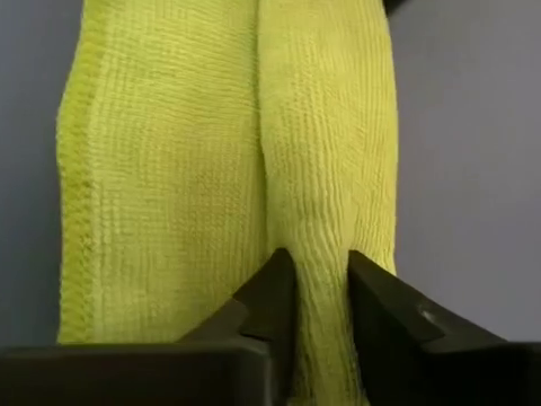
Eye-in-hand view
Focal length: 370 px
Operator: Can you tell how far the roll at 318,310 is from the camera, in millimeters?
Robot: 89 millimeters
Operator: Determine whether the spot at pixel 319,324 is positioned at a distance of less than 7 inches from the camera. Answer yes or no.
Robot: yes
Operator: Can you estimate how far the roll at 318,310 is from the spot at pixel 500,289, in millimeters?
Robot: 149 millimeters
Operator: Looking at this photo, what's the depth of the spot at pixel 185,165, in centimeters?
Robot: 10.6 centimeters
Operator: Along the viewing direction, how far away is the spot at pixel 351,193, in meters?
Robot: 0.105 meters
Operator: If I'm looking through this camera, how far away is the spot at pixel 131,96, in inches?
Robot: 3.9 inches
